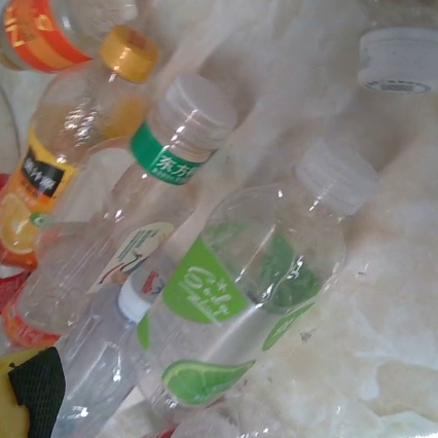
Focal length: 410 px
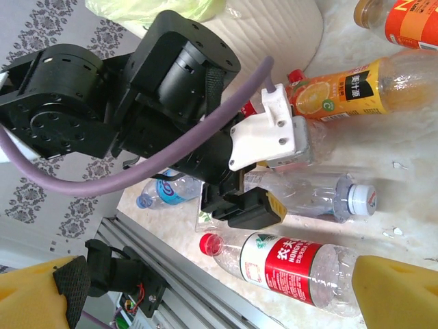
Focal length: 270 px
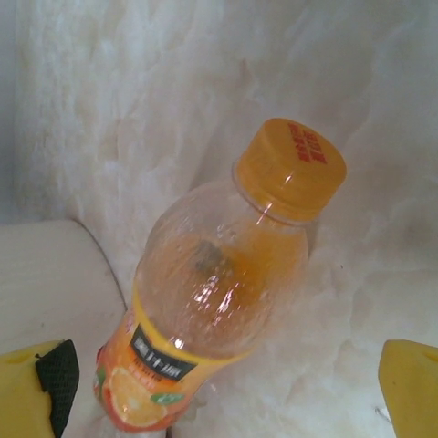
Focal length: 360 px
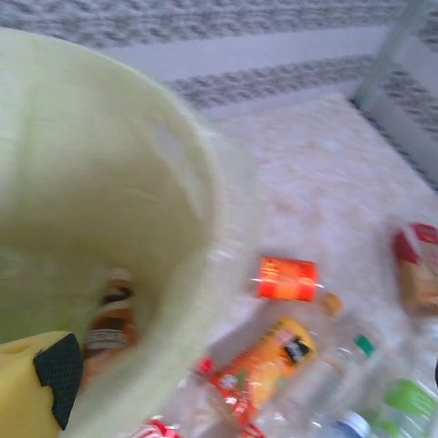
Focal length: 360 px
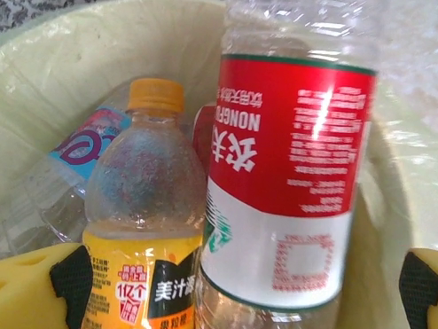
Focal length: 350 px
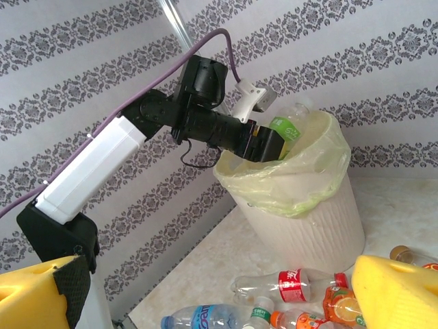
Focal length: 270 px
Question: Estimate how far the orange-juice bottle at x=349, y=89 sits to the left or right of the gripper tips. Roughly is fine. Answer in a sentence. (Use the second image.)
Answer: In the left-right direction, the orange-juice bottle at x=349, y=89 is displaced from the claw by 148 millimetres to the right.

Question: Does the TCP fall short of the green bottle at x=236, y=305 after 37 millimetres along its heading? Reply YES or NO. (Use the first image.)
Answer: YES.

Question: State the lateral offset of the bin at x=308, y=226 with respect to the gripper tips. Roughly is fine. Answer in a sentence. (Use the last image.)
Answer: The left-right offset of the bin at x=308, y=226 with respect to the end effector is 166 millimetres to the right.

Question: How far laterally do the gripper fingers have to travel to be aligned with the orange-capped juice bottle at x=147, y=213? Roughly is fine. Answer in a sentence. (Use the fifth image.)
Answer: Lining my fingers up with the orange-capped juice bottle at x=147, y=213 takes a sideways move of 46 millimetres to the left.

